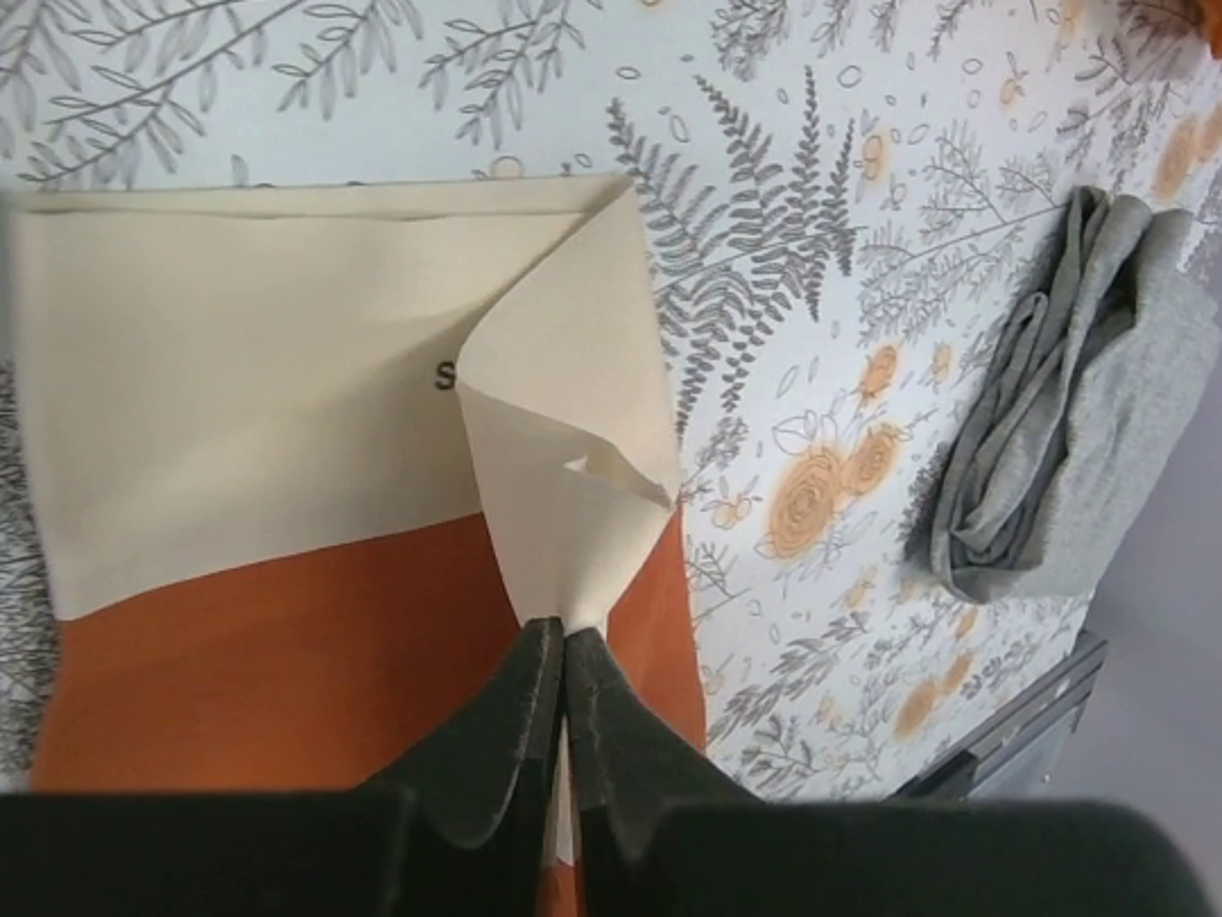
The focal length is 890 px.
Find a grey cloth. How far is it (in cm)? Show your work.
Pixel: (1103, 356)
Edge pixels: (1001, 597), (1166, 214)
Size in pixels = √((1166 - 1001)² + (597 - 214)²) = 417 px
True size ≈ 16.7 cm
Distance = focal length · true size / size in pixels = 890 · 16.7 / 417 = 35.6 cm
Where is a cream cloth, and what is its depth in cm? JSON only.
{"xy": [234, 354], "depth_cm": 17.6}
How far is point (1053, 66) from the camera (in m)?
0.323
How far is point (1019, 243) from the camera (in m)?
0.358
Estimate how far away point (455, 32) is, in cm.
17.8
